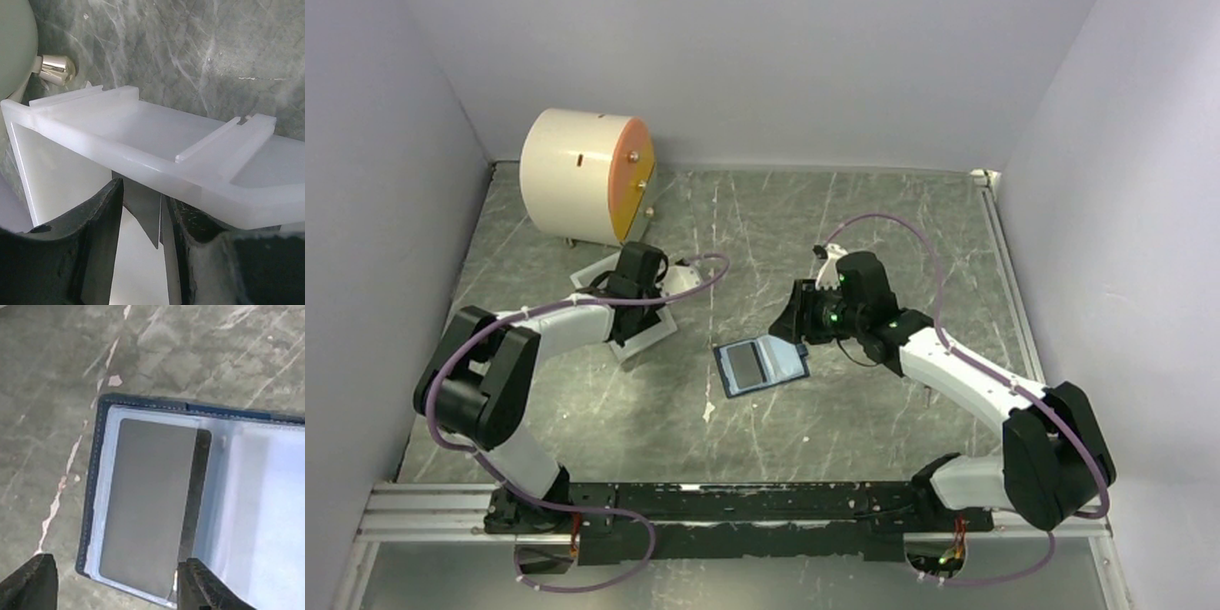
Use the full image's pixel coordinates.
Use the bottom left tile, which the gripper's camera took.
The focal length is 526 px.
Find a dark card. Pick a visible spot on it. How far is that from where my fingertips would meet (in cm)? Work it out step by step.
Where the fingertips would meet: pixel (125, 561), depth ≈ 14.9 cm
Dark card: pixel (151, 506), depth ≈ 26.3 cm
Ahead = object depth - fingertip depth = 26.3 - 14.9 = 11.4 cm
Right of the fingertips ≈ 1.0 cm
Down from the fingertips ≈ -1.5 cm
Total distance = √(ahead² + right² + down²) = √(11.4² + 1.0² + (-1.5)²) = 11.5 cm
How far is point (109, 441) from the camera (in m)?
0.279
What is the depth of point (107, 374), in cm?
29.2
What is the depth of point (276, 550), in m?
0.228
